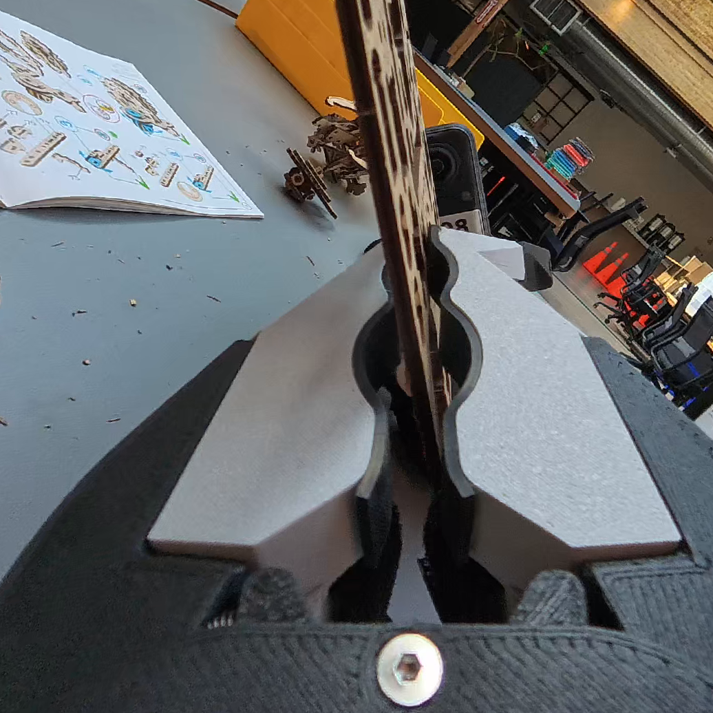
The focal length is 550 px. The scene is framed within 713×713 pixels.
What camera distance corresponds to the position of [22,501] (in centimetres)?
15.5

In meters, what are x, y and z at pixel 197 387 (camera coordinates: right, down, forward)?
(-0.024, 0.003, 0.092)

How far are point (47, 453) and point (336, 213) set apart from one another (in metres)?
0.313

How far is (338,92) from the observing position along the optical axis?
23.30 inches

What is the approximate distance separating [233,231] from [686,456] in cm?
27.7

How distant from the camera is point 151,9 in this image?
1.531 ft

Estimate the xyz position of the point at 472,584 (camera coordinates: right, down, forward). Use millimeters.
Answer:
(46, 82, 217)

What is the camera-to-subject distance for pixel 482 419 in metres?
0.080

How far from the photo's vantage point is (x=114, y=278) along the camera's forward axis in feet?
0.742

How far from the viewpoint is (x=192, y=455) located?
0.267 feet

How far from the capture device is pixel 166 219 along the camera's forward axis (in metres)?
0.275

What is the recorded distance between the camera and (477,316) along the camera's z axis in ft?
0.324

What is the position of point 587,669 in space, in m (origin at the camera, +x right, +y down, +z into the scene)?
(0.021, 0.028, 0.052)

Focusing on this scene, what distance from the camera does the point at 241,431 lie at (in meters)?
0.084
